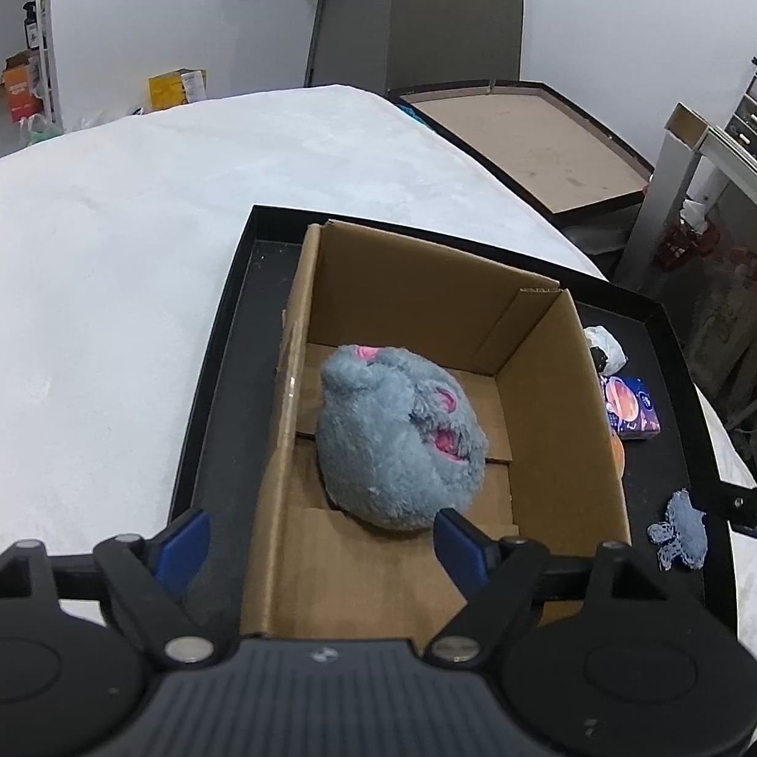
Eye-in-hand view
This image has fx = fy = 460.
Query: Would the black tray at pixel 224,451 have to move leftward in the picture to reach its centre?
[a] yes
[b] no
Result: [b] no
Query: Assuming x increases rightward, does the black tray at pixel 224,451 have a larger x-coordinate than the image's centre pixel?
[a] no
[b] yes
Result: [a] no
